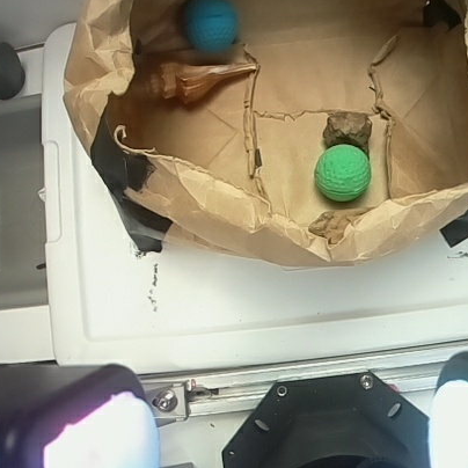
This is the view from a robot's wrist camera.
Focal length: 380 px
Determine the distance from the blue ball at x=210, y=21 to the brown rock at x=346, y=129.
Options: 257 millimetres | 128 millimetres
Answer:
128 millimetres
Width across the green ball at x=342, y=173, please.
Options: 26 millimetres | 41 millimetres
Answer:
41 millimetres
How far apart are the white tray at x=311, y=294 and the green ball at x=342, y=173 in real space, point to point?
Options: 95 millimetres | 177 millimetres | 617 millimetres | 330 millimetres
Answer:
95 millimetres
